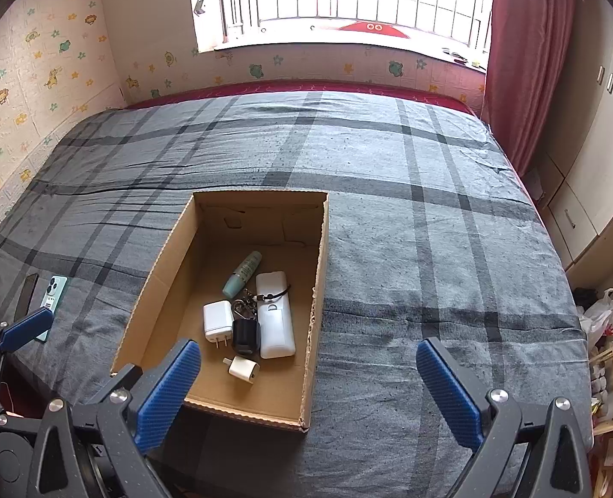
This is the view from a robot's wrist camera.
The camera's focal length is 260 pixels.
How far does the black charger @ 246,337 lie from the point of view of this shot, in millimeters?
315 mm

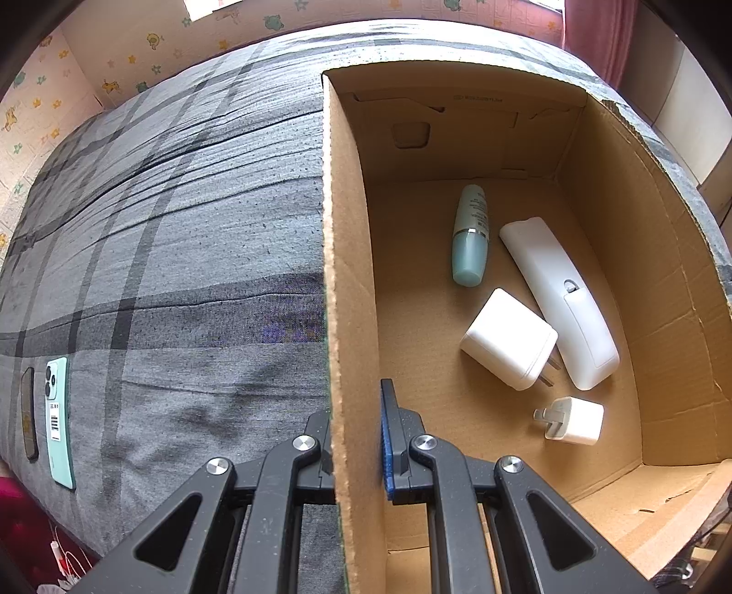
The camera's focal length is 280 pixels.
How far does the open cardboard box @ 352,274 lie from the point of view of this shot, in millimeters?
90 mm

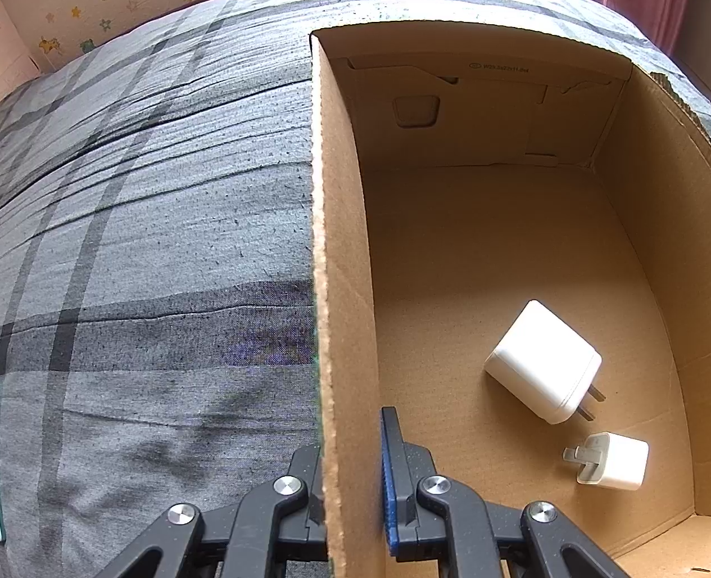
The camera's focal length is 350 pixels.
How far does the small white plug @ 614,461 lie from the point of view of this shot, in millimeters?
116 mm

